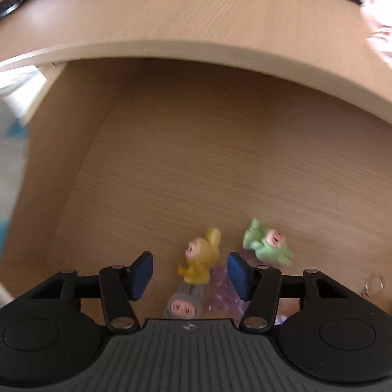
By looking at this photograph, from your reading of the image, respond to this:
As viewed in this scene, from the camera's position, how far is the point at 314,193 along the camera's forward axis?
19.7 cm

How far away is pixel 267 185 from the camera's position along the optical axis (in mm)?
203

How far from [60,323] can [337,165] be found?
24.9 centimetres

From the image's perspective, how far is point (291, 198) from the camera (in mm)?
198

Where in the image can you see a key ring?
(375, 285)

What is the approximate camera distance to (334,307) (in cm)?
5.7

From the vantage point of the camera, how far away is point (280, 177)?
0.203 m

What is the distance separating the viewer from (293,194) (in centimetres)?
19.9

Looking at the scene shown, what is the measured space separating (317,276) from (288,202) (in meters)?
0.127

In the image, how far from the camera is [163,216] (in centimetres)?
20.6

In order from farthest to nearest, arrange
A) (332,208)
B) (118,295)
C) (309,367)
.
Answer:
(332,208) → (118,295) → (309,367)

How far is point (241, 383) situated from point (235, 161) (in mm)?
192

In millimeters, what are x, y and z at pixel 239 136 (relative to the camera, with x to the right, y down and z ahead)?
(44, -59, 216)

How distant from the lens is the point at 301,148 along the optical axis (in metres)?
0.207

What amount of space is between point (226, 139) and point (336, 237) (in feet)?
0.478

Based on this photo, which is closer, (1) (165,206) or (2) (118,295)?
(2) (118,295)

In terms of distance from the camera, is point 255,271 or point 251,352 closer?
point 251,352

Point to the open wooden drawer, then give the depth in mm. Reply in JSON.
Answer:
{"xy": [216, 151], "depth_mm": 215}

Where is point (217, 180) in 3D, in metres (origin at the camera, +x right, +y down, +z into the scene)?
(0.020, -0.014, 0.209)
